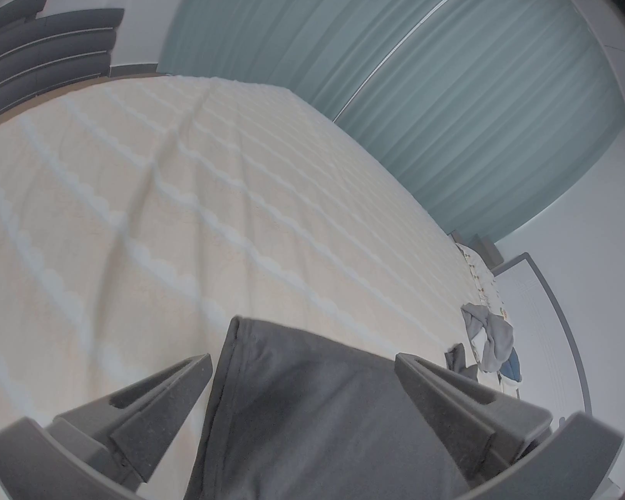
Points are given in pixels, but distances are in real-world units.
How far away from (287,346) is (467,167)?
66.95 inches

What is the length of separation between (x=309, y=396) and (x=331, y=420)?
0.032 metres

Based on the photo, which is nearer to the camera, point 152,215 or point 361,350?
point 152,215

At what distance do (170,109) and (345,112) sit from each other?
121.8 centimetres

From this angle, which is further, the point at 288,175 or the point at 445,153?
the point at 445,153

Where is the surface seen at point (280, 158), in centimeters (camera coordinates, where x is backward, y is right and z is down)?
(-36.2, -6.0, -17.6)

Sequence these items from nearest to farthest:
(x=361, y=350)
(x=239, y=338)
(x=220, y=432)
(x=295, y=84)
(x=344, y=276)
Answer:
(x=220, y=432) < (x=239, y=338) < (x=361, y=350) < (x=344, y=276) < (x=295, y=84)

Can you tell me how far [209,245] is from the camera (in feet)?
0.579

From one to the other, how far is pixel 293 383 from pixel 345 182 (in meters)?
0.464

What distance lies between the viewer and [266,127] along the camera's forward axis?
417 mm

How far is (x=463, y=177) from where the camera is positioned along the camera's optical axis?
4.101 ft

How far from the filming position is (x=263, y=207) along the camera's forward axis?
0.255 m

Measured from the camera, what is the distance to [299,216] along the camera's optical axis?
0.953 ft

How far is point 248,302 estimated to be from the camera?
0.170 m

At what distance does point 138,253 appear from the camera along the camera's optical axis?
0.129 metres

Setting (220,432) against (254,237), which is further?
(254,237)

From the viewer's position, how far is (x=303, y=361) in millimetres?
156

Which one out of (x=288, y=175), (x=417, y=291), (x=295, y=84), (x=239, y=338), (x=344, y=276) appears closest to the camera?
(x=239, y=338)

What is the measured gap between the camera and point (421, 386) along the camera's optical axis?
6.5 centimetres

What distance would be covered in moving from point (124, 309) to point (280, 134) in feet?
1.526

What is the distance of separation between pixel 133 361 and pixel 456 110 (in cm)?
170.8

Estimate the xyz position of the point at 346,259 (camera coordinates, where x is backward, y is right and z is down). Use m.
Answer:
(-0.302, 0.052, 0.014)

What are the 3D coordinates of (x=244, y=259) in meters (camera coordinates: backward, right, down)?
(-0.193, -0.068, 0.009)
